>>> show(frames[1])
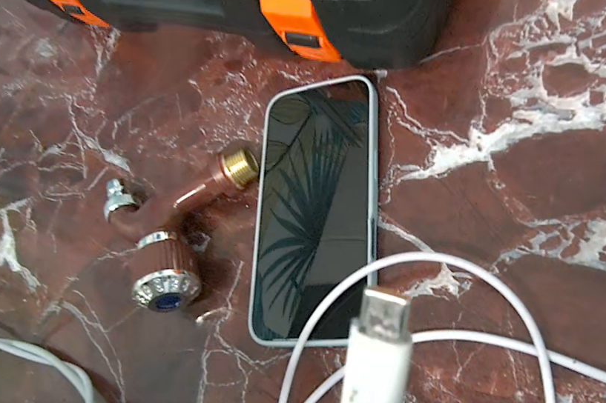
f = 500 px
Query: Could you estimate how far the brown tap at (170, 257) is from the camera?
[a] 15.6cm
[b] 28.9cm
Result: [b] 28.9cm
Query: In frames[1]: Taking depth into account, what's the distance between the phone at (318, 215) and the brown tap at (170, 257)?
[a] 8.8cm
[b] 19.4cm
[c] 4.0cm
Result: [a] 8.8cm
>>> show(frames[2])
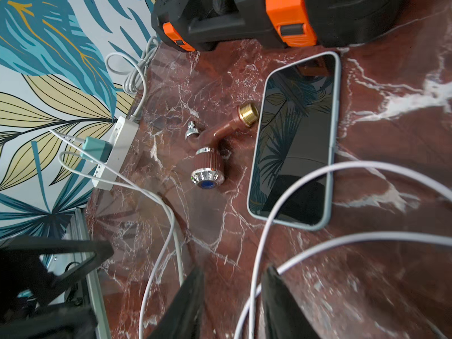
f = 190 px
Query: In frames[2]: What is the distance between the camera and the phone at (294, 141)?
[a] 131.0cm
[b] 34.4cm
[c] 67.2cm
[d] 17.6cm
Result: [d] 17.6cm
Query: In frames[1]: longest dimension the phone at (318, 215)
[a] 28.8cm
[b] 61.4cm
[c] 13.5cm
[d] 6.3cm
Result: [c] 13.5cm
